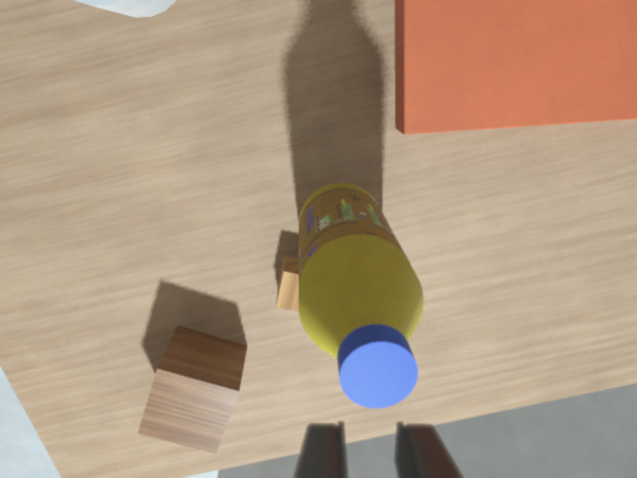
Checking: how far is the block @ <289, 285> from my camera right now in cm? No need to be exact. Approx. 34 cm.
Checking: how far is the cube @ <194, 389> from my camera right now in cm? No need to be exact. Approx. 33 cm.
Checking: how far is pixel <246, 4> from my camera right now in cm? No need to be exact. Approx. 30 cm.
